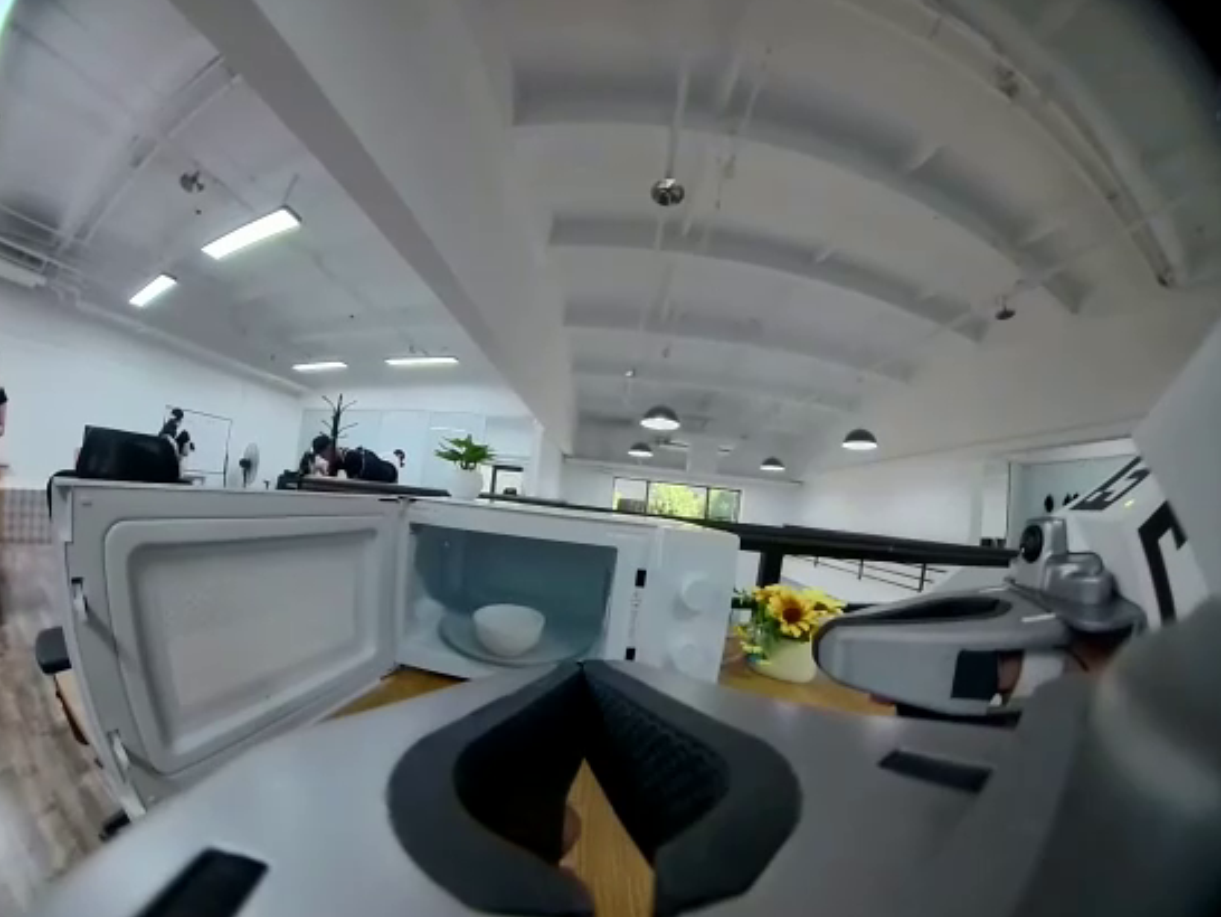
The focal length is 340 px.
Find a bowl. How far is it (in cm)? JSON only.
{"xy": [506, 629], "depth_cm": 44.0}
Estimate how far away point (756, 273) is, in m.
2.970
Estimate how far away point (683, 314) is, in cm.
389.6
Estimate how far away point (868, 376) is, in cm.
403.8
